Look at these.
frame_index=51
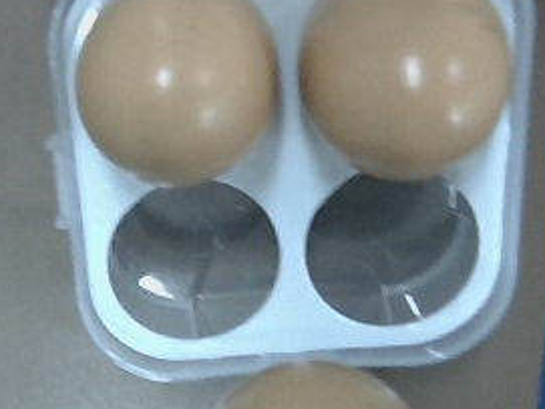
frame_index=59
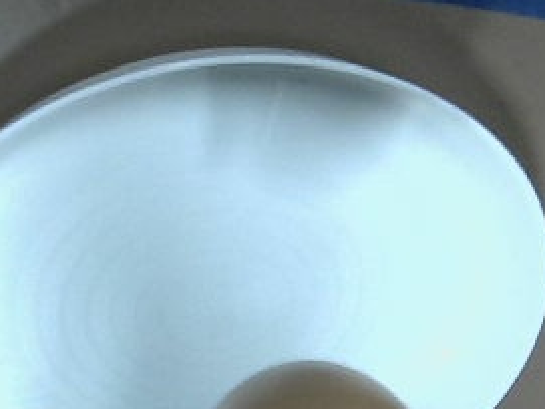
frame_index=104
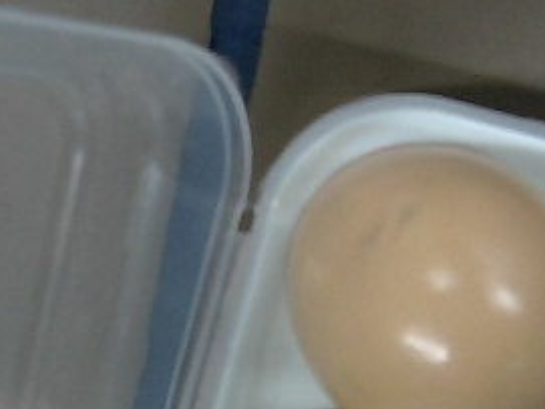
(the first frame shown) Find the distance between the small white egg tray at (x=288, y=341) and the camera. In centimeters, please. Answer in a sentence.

The depth at the small white egg tray at (x=288, y=341) is 22 centimeters.

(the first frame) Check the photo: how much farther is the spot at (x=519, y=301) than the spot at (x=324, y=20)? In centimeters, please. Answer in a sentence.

The extra depth of the spot at (x=519, y=301) over the spot at (x=324, y=20) is 7 centimeters.

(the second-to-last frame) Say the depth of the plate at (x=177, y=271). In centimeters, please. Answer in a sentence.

Looking through the camera, the plate at (x=177, y=271) is about 25 centimeters away.

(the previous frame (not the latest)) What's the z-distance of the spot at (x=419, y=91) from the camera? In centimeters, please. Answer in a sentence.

The range from the camera to the spot at (x=419, y=91) is 22 centimeters.

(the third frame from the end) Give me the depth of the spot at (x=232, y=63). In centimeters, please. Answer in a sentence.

The spot at (x=232, y=63) sits 18 centimeters from the camera.

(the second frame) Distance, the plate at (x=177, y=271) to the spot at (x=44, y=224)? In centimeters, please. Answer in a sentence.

The straight-line distance between the plate at (x=177, y=271) and the spot at (x=44, y=224) is 4 centimeters.

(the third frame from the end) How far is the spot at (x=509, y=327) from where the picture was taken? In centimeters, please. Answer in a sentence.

The spot at (x=509, y=327) sits 26 centimeters from the camera.

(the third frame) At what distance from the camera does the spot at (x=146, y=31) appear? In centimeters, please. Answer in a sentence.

The distance between the camera and the spot at (x=146, y=31) comes out to 17 centimeters.

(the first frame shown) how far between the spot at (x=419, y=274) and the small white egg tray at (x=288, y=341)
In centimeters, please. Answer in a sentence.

Measured in 3D, the distance from the spot at (x=419, y=274) to the small white egg tray at (x=288, y=341) is 4 centimeters.

